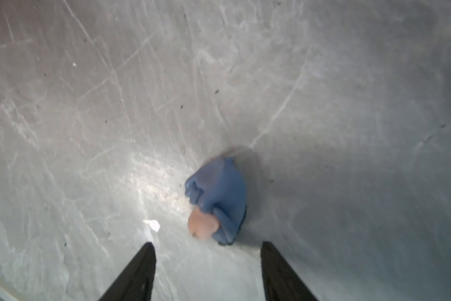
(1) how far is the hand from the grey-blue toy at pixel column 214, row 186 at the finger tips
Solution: Around 3.1 centimeters to the grey-blue toy at pixel column 214, row 186.
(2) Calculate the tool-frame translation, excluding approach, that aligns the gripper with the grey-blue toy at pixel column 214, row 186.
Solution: In the tool frame, pointing the fingers straight at the grey-blue toy at pixel column 214, row 186 calls for a shift of 0.3 centimeters to the right and 2.7 centimeters up.
